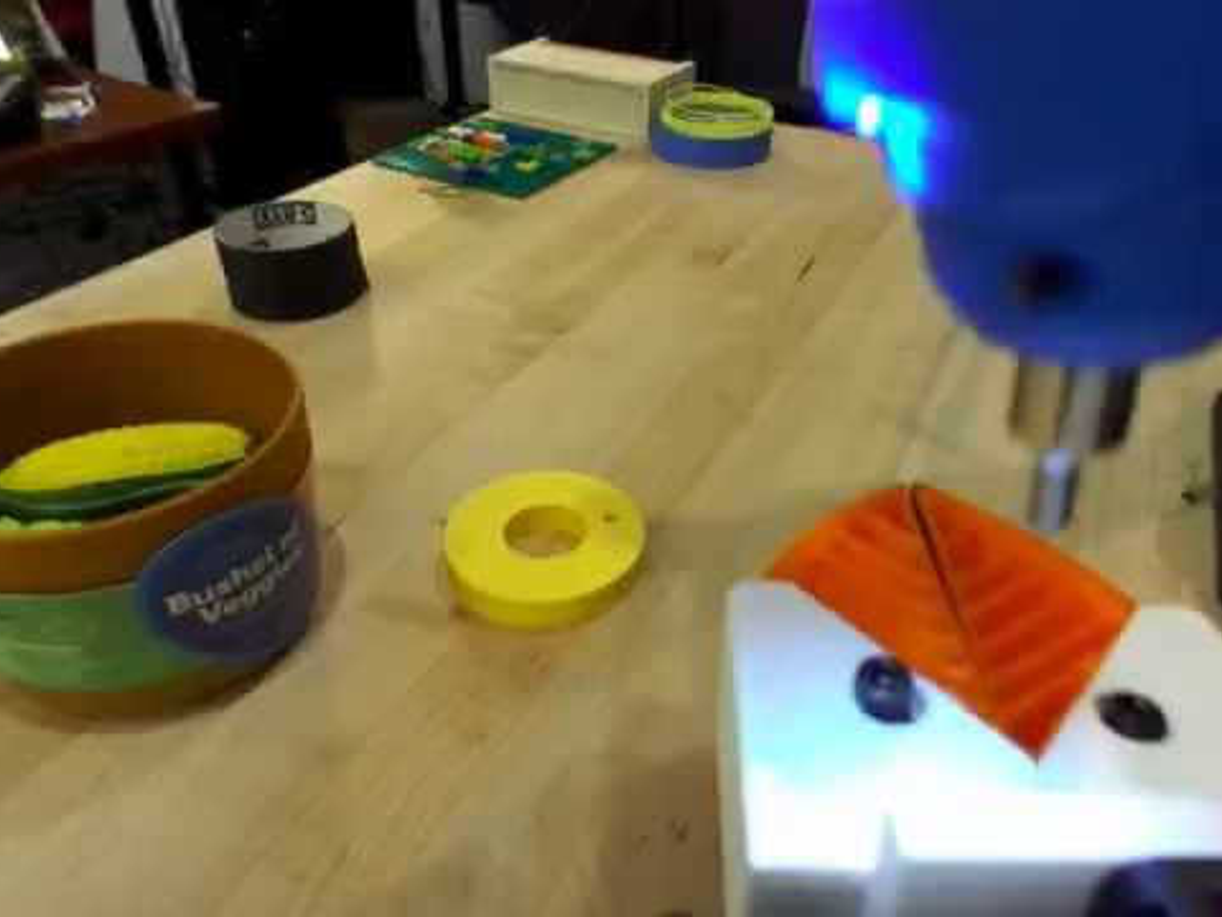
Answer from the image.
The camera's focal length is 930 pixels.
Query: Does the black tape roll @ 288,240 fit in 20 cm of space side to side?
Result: Yes
